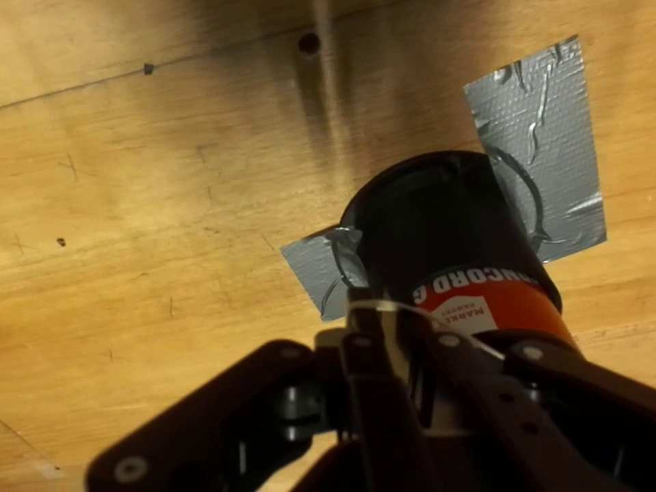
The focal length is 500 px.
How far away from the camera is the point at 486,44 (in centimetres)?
22.0

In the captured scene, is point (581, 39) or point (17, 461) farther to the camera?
point (17, 461)

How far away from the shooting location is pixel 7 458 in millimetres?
408

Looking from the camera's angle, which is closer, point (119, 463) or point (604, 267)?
point (119, 463)

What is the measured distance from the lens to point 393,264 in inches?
9.19

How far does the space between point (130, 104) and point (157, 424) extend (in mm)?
172

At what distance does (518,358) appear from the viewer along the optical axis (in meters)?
0.123

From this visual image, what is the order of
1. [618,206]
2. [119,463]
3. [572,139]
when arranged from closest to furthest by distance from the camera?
[119,463] < [572,139] < [618,206]

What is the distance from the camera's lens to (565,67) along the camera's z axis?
0.230 m

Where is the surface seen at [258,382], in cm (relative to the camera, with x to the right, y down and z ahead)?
(-1.5, 2.9, 10.6)

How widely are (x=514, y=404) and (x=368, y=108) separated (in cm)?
16.6

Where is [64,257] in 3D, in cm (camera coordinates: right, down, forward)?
(-15.0, 0.7, 27.5)

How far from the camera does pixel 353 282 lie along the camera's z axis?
0.301 meters

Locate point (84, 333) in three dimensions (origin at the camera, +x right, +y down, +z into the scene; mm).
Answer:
(-160, 58, 317)

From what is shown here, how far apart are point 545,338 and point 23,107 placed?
23.8cm

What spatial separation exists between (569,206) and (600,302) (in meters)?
0.090

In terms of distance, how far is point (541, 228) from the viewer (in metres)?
0.290

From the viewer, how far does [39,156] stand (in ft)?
0.765

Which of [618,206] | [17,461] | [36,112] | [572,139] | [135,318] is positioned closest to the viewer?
[36,112]

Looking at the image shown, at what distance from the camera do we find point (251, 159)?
245 millimetres

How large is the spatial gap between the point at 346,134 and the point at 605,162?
133 mm

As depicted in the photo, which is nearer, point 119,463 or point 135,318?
point 119,463

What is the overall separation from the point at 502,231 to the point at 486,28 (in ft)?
0.286
